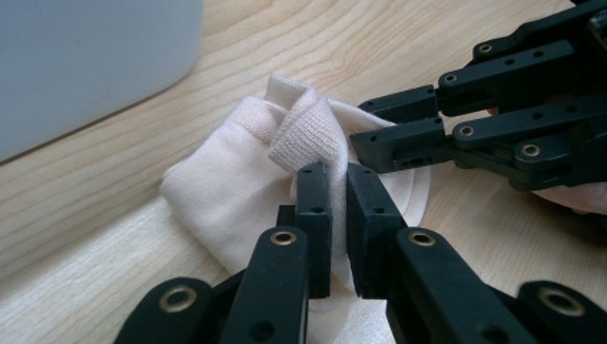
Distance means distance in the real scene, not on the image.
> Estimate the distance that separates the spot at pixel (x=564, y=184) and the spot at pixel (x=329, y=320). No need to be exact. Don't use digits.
Ten centimetres.
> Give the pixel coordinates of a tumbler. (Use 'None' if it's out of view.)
None
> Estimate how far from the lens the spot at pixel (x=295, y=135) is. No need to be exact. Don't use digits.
Ten centimetres.
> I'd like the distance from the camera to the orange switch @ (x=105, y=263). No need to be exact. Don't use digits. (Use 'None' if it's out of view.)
None
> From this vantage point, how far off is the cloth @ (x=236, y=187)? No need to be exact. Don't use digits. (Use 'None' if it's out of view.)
Ten centimetres.
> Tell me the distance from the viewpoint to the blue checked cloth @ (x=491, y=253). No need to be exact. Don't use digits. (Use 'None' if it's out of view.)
None
